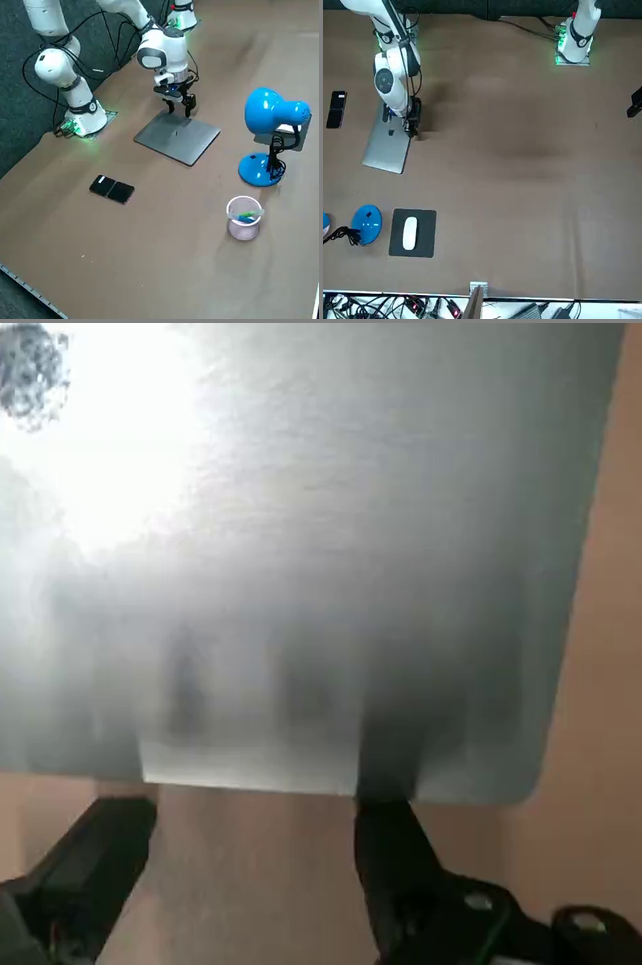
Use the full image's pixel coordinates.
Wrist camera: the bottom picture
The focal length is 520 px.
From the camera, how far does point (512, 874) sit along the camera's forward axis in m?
0.157

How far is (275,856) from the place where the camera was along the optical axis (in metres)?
0.156

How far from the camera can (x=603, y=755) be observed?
155mm

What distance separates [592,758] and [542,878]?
0.131 feet

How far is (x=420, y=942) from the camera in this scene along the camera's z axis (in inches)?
3.14

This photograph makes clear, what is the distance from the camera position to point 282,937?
0.526ft

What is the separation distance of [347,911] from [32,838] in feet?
0.322

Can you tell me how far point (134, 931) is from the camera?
0.156m

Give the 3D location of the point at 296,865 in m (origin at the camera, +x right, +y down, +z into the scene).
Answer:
(-0.008, 0.068, 0.157)

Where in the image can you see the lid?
(257, 551)

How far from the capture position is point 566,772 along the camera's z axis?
15.4cm

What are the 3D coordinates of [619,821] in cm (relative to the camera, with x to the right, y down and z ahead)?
(8.9, 5.3, 16.0)

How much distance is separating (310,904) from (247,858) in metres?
0.025

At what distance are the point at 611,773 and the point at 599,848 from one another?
0.024 m

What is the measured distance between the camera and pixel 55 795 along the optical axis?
14.3 cm
